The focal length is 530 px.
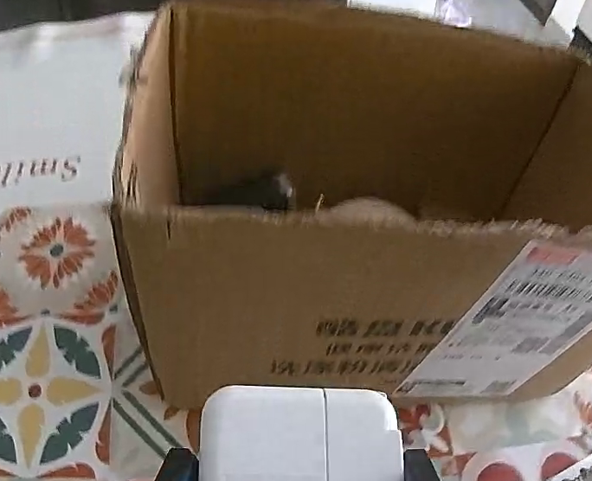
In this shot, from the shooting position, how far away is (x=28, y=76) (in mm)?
457

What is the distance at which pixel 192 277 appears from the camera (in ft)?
0.558

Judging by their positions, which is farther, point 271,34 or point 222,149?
point 222,149

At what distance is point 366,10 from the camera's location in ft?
0.819

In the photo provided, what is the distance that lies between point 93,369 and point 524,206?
0.949ft

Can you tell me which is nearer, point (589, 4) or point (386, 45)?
point (386, 45)

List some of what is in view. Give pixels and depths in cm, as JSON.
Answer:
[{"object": "cardboard box", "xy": [389, 295], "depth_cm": 18.6}]

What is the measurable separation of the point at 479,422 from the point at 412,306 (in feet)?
0.426

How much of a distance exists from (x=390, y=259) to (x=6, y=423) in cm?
22.1

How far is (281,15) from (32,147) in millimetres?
248

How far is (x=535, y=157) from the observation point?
0.321 meters

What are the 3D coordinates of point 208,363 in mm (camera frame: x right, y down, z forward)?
(-38, 52, 220)

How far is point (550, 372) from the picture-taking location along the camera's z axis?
0.255 meters

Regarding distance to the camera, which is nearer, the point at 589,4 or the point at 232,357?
the point at 232,357

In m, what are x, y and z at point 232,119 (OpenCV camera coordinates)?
(-0.036, -0.069, 0.296)

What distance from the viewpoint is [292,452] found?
0.102m

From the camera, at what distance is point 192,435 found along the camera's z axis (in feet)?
0.838

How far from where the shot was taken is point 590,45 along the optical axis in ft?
7.059
